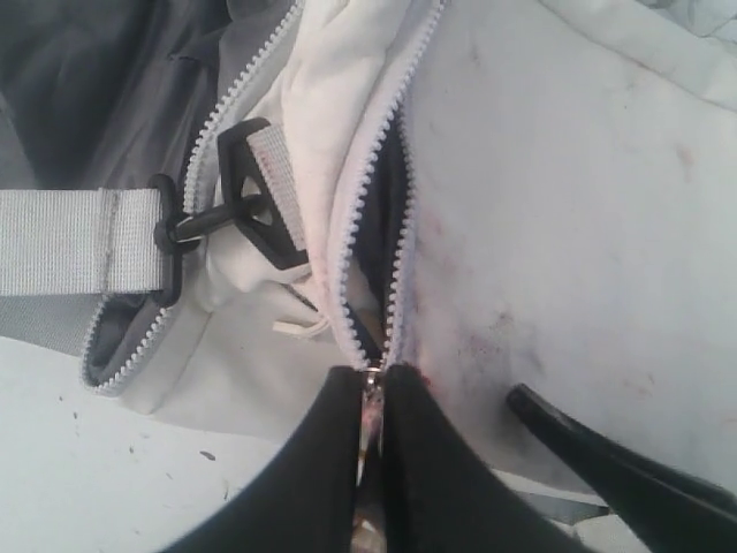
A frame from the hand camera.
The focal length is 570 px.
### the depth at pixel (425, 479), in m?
0.076 meters.

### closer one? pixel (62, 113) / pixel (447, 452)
Pixel (447, 452).

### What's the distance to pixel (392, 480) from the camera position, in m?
0.091 meters.

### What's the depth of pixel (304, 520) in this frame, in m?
0.065 meters.

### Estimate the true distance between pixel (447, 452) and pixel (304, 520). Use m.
0.026 meters.

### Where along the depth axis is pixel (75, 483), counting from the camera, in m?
0.282 meters.

